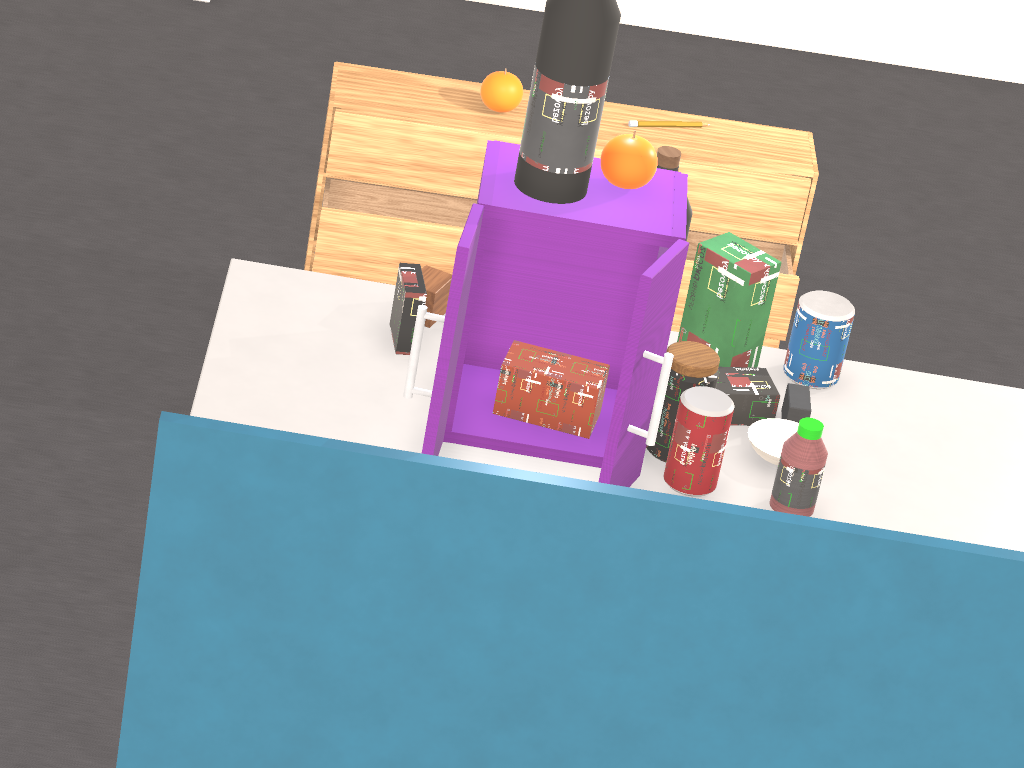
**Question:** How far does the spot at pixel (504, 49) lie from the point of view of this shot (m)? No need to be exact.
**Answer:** 7.2

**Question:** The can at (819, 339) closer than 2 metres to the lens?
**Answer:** Nope.

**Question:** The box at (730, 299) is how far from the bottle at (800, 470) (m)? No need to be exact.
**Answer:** 0.3

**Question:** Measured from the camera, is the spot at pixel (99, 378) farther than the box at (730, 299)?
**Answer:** Yep.

